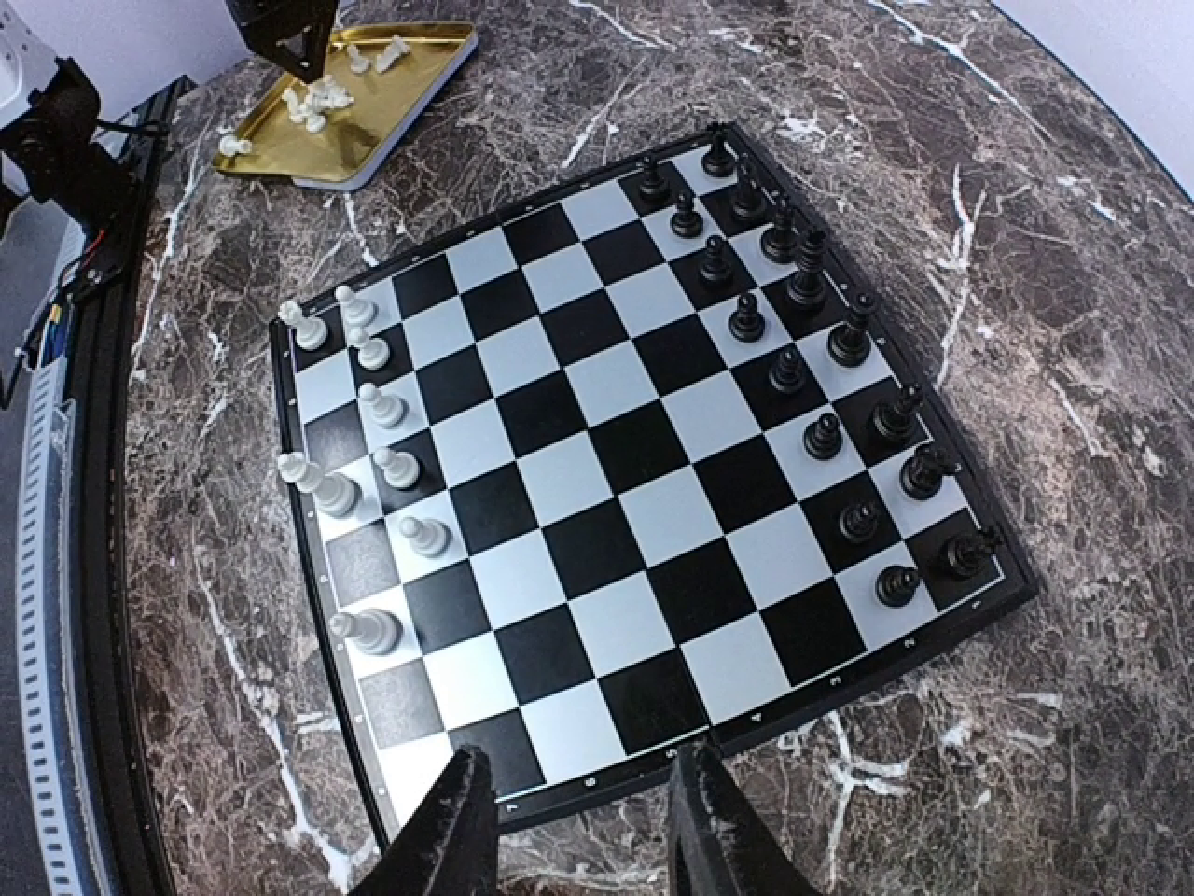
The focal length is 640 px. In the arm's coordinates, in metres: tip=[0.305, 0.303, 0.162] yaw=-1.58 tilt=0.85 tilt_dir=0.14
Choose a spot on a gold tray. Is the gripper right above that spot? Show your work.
Gold tray: pixel (338, 157)
Spot straight below the gripper: (645, 734)
Gap right in the picture ~ -0.194 m
Gap up in the picture ~ 0.348 m
Picture right, in the arm's axes = (cos(yaw), sin(yaw)) = (cos(-1.58), sin(-1.58)) = (-0.009, -1.000)
Picture up, in the arm's axes = (-sin(yaw), cos(yaw)) = (1.000, -0.009)
Move = gap right * picture right + gap up * picture up = -0.194 * (-0.009, -1.000) + 0.348 * (1.000, -0.009) = (0.350, 0.191) m
Goal = tip + move = (0.305, 0.303) + (0.350, 0.191) = (0.655, 0.494) m
Distance to move = sqrt(0.350**2 + 0.191**2) = 0.399 m
Lined up (within 0.02 m)? 0.399 >= 0.02, so no
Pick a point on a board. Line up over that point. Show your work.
Board: pixel (648, 587)
Spot straight below the gripper: (645, 734)
Gap right in the picture ~ 0.002 m
Gap up in the picture ~ 0.055 m
Picture right, in the arm's axes = (cos(yaw), sin(yaw)) = (cos(-1.58), sin(-1.58)) = (-0.009, -1.000)
Picture up, in the arm's axes = (-sin(yaw), cos(yaw)) = (1.000, -0.009)
Move = gap right * picture right + gap up * picture up = 0.002 * (-0.009, -1.000) + 0.055 * (1.000, -0.009) = (0.055, -0.002) m
Goal = tip + move = (0.305, 0.303) + (0.055, -0.002) = (0.360, 0.301) m
Distance to move = sqrt(0.055**2 + (-0.002)**2) = 0.055 m
Lined up to begin with (within 0.02 m)? 0.055 >= 0.02, so no
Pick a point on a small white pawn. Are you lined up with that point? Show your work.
Small white pawn: pixel (370, 350)
Spot straight below the gripper: (645, 734)
Gap right in the picture ~ -0.123 m
Gap up in the picture ~ 0.168 m
Picture right, in the arm's axes = (cos(yaw), sin(yaw)) = (cos(-1.58), sin(-1.58)) = (-0.009, -1.000)
Picture up, in the arm's axes = (-sin(yaw), cos(yaw)) = (1.000, -0.009)
Move = gap right * picture right + gap up * picture up = -0.123 * (-0.009, -1.000) + 0.168 * (1.000, -0.009) = (0.169, 0.121) m
Goal = tip + move = (0.305, 0.303) + (0.169, 0.121) = (0.474, 0.424) m
Distance to move = sqrt(0.169**2 + 0.121**2) = 0.208 m
Lined up (within 0.02 m)? 0.208 >= 0.02, so no
